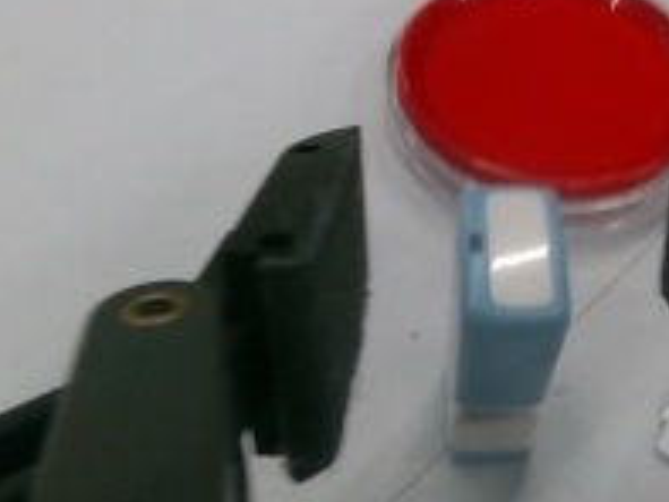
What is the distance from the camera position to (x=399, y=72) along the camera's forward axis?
0.564 ft

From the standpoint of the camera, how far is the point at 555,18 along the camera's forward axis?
0.597 feet

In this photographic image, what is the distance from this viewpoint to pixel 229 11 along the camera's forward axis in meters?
0.21

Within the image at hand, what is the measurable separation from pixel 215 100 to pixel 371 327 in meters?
0.08

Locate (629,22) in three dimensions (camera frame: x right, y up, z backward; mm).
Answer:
(76, 59, -179)

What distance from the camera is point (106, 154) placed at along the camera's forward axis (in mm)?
186

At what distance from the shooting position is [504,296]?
0.09 m

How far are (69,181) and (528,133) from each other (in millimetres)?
106

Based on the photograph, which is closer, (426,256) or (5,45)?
(426,256)

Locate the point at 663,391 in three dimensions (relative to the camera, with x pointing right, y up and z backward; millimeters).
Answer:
(66, -29, -139)

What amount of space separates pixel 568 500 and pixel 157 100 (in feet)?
0.45

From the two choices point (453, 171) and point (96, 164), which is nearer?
point (453, 171)

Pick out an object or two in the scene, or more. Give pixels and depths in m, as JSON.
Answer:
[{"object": "small blue-and-white upright stamp", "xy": [507, 317], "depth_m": 0.092}]

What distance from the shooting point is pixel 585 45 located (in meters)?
0.18

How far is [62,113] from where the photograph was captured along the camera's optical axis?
0.20 metres

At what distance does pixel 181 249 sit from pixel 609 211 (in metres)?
0.10

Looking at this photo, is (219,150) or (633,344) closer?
(633,344)

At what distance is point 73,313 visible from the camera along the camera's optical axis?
0.16 metres
